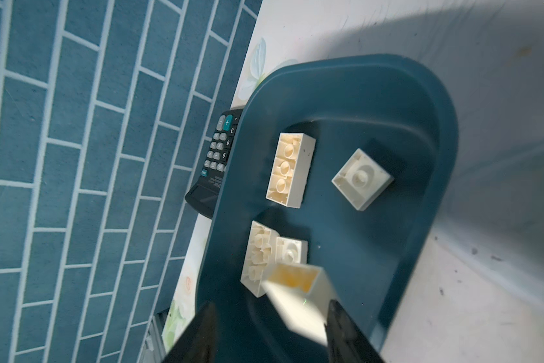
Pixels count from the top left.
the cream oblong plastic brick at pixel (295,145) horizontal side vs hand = right
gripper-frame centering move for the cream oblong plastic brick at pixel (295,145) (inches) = 1 right, 1 up
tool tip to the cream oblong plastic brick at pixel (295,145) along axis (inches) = 5
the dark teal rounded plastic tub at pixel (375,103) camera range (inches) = 6
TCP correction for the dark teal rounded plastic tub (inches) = 3 right, 3 up
